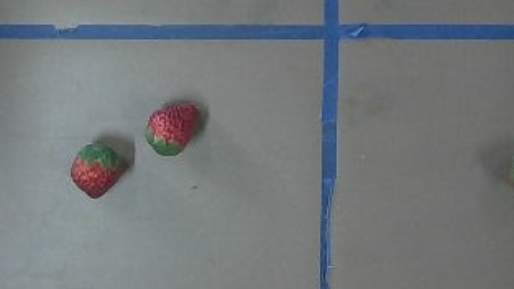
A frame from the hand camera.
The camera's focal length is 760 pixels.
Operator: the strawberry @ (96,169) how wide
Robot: Close to 3.2 cm.
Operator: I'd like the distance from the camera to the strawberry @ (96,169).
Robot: Its depth is about 50.3 cm.
